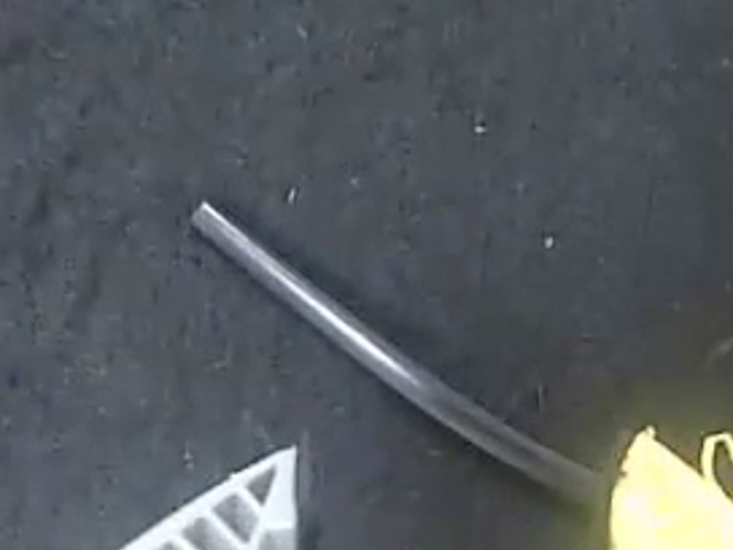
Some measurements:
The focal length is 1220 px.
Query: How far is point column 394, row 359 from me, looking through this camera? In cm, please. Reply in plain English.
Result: It's roughly 16.4 centimeters from the lens.
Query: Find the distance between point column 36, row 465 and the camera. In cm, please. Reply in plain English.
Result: I'd estimate 16.0 centimeters.
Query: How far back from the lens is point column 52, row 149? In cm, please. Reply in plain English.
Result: Its depth is about 16.4 centimeters.
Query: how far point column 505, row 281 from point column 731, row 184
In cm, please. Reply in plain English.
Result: Straight line: 3.5 centimeters.
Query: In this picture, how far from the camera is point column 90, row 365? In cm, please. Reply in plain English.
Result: It's about 16.2 centimeters away.
